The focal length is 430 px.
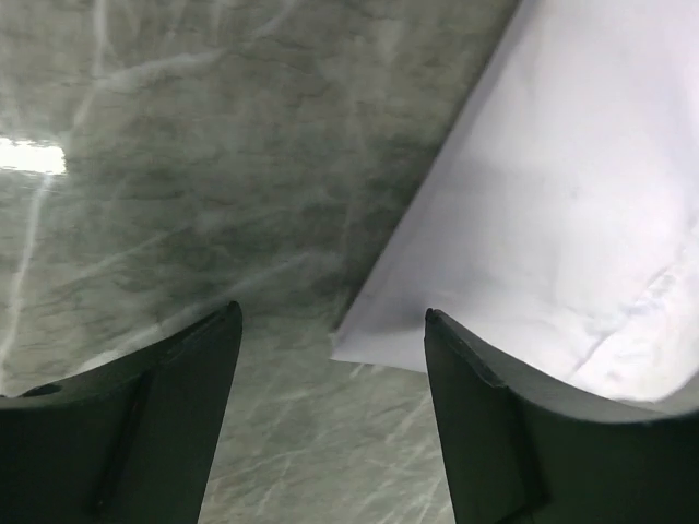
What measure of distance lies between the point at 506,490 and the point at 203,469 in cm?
8.1

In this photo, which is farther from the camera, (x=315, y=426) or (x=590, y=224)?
(x=315, y=426)

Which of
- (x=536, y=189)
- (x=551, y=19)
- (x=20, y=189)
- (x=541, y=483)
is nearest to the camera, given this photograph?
(x=541, y=483)

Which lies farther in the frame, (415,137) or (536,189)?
(536,189)

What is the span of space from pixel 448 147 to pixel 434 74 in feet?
0.083

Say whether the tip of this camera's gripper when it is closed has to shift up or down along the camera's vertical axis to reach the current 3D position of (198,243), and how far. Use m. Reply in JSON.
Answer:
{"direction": "up", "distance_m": 0.024}

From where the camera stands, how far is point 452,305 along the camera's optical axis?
18.6 centimetres

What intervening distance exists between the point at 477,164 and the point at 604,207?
0.214 feet

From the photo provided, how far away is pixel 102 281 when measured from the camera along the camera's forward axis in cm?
12.9

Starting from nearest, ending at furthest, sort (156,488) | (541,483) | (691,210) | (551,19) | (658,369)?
(541,483) → (156,488) → (551,19) → (691,210) → (658,369)

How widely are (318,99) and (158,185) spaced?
51 millimetres

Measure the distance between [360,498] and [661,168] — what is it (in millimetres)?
231

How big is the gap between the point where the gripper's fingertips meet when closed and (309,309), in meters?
0.016

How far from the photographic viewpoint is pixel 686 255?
208 millimetres

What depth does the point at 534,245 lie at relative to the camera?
175 millimetres

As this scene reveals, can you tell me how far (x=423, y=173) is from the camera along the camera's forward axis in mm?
148

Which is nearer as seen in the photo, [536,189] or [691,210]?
[536,189]

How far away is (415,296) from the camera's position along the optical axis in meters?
0.179

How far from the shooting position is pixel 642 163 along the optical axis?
16.9 centimetres

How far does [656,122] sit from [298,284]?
0.148 metres

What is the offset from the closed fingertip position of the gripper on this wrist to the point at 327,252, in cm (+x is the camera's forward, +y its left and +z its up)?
(0.3, 0.1, 2.2)

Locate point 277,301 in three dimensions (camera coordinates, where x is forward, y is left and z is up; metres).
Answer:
(0.156, 0.025, -0.013)

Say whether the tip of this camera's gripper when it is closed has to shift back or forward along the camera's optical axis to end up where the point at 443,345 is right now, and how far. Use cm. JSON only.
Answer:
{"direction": "back", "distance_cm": 2.8}

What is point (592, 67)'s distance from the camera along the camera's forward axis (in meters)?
0.141

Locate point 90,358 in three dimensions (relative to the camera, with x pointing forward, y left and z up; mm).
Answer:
(142, 86, -31)

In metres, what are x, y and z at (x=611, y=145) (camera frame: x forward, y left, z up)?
(0.158, -0.099, 0.045)

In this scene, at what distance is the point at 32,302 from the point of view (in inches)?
4.93
